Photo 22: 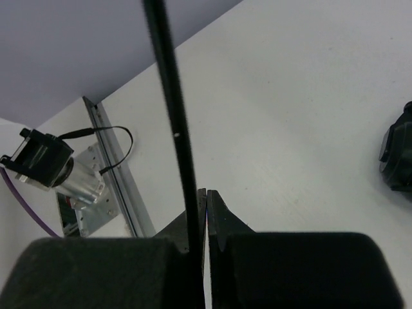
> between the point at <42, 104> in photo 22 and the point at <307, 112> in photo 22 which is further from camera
When the point at <42, 104> in photo 22 and the point at <307, 112> in photo 22 are compared by camera distance, the farther is the point at <42, 104> in photo 22.
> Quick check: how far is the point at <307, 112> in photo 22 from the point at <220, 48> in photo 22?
The direct distance between the point at <307, 112> in photo 22 and the point at <220, 48> in photo 22 works out to 11.0 in.
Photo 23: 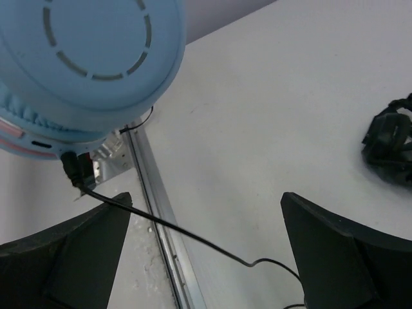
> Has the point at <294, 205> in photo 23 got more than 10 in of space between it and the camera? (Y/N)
N
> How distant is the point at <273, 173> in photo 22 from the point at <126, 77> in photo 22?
The distance separating the point at <126, 77> in photo 22 and the point at <273, 173> in photo 22 is roughly 20.0 in.
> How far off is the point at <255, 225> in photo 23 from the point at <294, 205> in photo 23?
The estimated distance from the point at <255, 225> in photo 23 to the point at <294, 205> in photo 23 is 11.1 in.
